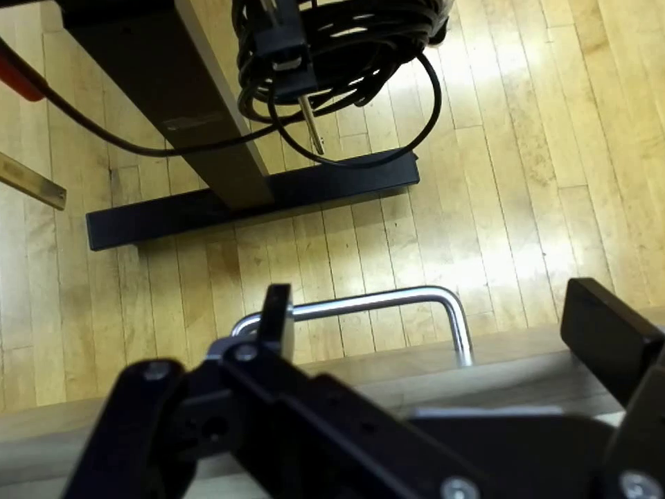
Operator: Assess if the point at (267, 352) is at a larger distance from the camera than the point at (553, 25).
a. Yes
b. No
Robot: b
